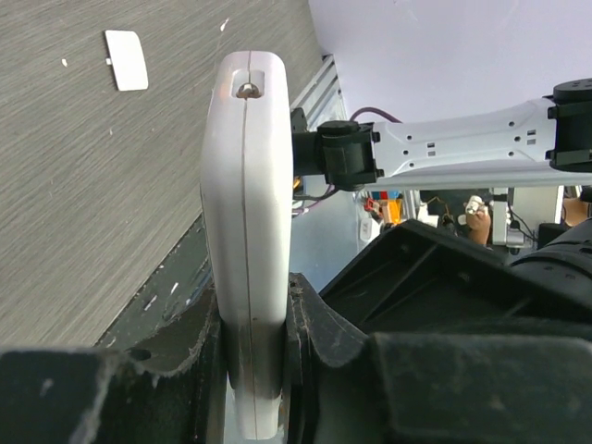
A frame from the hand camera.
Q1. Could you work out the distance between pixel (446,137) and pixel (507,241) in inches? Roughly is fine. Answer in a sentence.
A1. The distance from pixel (446,137) to pixel (507,241) is 24 inches.

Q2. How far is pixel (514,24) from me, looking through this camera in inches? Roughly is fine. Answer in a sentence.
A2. The distance from the camera to pixel (514,24) comes out to 26 inches.

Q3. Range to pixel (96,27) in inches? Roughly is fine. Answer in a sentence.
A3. Pixel (96,27) appears at a camera distance of 12 inches.

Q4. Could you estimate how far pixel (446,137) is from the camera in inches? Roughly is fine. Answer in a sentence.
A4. The distance between the lens and pixel (446,137) is 19 inches.

